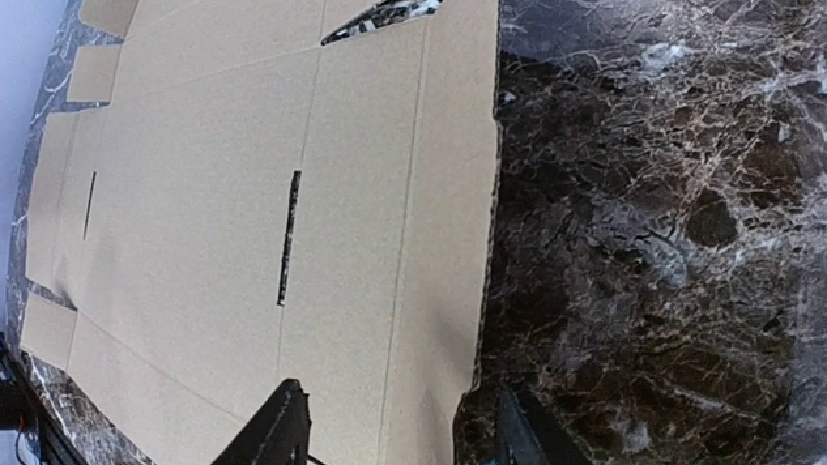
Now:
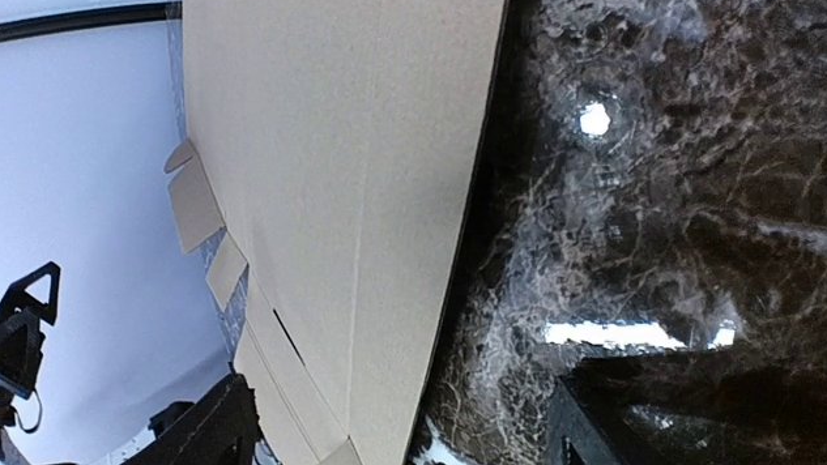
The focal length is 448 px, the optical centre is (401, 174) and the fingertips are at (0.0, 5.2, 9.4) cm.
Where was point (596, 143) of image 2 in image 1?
[592, 319]
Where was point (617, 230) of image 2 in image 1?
[586, 374]
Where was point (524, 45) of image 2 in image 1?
[565, 239]
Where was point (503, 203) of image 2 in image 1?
[500, 334]
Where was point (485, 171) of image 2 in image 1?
[492, 308]
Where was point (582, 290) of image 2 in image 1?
[544, 406]
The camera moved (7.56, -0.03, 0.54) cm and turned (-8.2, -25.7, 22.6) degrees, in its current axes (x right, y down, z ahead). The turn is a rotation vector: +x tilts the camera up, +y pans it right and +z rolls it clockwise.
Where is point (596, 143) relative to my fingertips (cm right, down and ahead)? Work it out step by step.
Same point in image 1: (592, 319)
Lens distortion: too large to triangulate
Depth by eye ≈ 7.9 cm
Right of the camera ≈ 3.7 cm
Down from the camera ≈ -0.6 cm
Offset = (right, down, depth) − fingertips = (3.7, -0.6, 7.9) − (0.0, 5.2, 9.4) = (3.7, -5.8, -1.5) cm
Between the fingers? no
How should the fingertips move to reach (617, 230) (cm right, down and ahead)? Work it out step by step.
Same point in image 1: (586, 374)
Lens distortion: too large to triangulate
Depth by eye ≈ 7.8 cm
Right of the camera ≈ 4.1 cm
Down from the camera ≈ 1.1 cm
Offset = (right, down, depth) − fingertips = (4.1, 1.1, 7.8) − (0.0, 5.2, 9.4) = (4.1, -4.1, -1.6) cm
Between the fingers? no
